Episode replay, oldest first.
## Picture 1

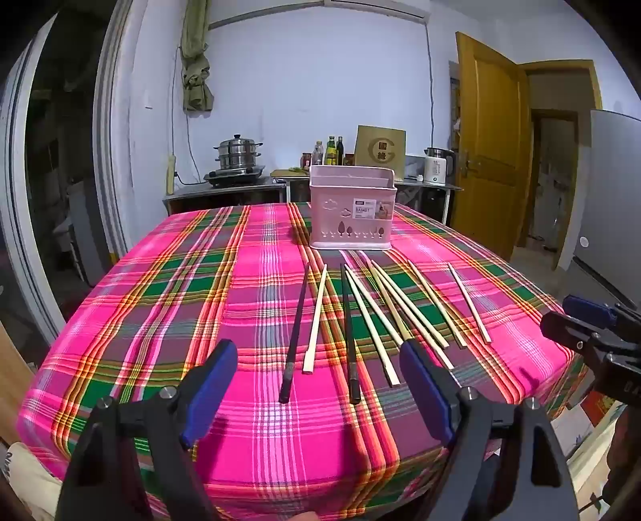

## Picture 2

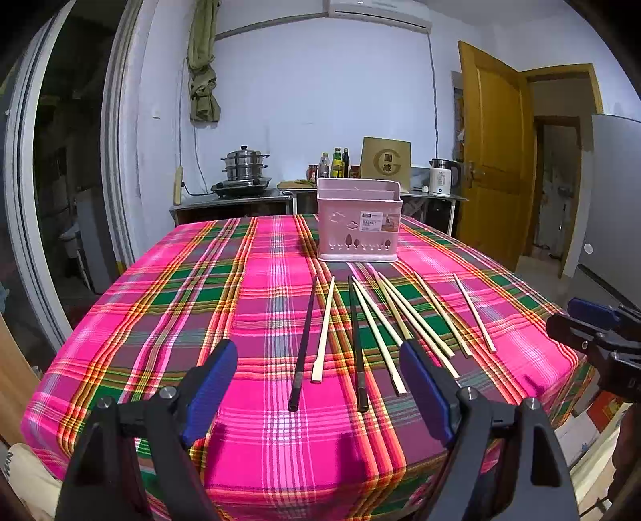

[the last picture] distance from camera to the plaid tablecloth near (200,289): 33.6 cm
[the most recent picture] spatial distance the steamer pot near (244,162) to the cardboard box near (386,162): 81.9 cm
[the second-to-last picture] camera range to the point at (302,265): 36.5 cm
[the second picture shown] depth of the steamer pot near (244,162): 132.0 cm
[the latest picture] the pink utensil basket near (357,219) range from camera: 39.9 cm
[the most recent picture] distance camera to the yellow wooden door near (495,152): 125.9 cm
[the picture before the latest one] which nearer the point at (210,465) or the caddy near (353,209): the point at (210,465)
